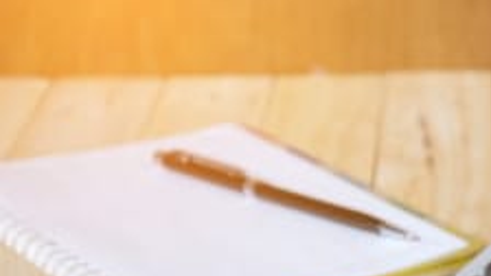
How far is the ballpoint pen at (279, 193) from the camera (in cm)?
111.5
